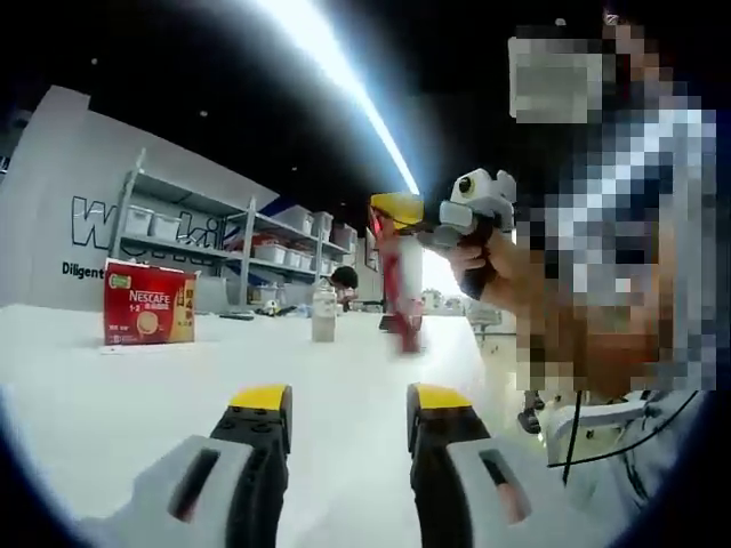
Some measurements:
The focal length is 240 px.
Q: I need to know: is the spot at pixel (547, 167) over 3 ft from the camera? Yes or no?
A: Yes
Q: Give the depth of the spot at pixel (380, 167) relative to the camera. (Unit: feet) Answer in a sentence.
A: From the lens, the spot at pixel (380, 167) is about 10.4 ft away.
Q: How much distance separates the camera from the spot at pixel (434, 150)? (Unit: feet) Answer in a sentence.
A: The spot at pixel (434, 150) sits 8.7 ft from the camera.
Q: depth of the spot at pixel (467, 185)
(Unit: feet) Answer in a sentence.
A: The camera sees the spot at pixel (467, 185) at a depth of 0.8 ft.
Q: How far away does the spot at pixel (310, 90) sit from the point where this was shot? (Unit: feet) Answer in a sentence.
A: The spot at pixel (310, 90) is at a depth of 5.6 ft.
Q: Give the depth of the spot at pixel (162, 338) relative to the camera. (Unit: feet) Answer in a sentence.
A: The depth of the spot at pixel (162, 338) is 1.3 ft.
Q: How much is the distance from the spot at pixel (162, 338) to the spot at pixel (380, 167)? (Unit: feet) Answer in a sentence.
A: Measured in 3D, the distance from the spot at pixel (162, 338) to the spot at pixel (380, 167) is 11.0 ft.
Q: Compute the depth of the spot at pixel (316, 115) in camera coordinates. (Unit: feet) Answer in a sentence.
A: The depth at the spot at pixel (316, 115) is 6.9 ft.
